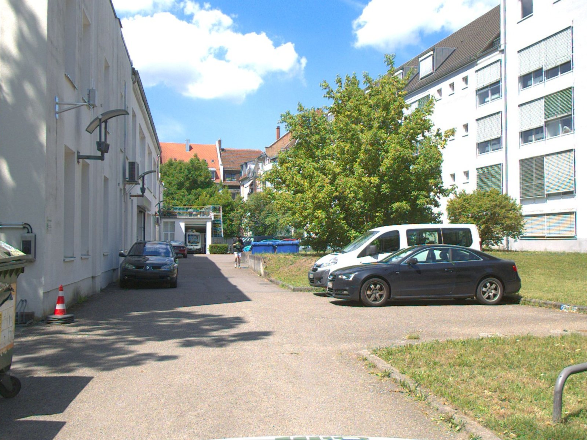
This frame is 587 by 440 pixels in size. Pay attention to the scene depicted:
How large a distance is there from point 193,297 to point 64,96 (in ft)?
20.1

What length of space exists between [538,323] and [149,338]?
6577 millimetres

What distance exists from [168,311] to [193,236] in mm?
56371

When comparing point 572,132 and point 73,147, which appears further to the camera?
point 572,132

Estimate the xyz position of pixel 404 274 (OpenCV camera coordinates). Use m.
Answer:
(2.50, 1.16, 13.33)

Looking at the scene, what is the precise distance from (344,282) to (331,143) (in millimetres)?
17618

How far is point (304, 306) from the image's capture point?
13.6 m

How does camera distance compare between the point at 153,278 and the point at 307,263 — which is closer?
the point at 153,278

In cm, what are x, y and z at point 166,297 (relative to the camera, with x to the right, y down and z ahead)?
(-339, 197, 1584)

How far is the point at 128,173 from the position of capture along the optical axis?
24.3 metres

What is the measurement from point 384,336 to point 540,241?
89.4ft

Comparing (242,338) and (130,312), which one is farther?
(130,312)

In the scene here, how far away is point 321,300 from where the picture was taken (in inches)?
596

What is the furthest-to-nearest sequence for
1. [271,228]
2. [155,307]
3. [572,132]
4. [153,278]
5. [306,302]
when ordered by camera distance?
[271,228] > [572,132] > [153,278] > [306,302] > [155,307]

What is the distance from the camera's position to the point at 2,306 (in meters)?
4.94

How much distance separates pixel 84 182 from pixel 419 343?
1022 centimetres

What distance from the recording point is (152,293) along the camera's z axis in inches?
674

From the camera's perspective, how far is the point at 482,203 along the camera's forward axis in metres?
30.4

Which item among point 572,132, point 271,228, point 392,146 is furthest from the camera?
point 271,228

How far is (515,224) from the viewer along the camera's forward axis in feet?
98.5

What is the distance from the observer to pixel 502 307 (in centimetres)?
1350

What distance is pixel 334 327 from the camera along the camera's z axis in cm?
994

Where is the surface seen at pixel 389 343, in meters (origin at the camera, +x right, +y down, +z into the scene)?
(1.34, 1.65, 8.28)
